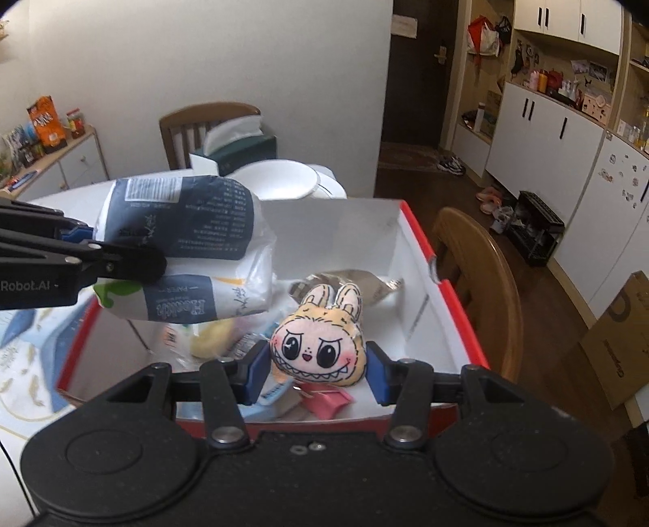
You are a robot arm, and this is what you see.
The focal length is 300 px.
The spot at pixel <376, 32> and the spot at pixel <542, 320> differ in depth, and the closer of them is the spot at pixel <376, 32>.
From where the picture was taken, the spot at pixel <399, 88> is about 2.361 metres away.
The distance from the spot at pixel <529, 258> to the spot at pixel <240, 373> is 1.976 metres.
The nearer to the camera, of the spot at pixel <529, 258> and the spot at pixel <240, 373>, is the spot at pixel <240, 373>.
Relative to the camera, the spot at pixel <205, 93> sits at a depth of 0.995 metres.
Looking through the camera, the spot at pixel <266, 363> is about 0.121 metres away.
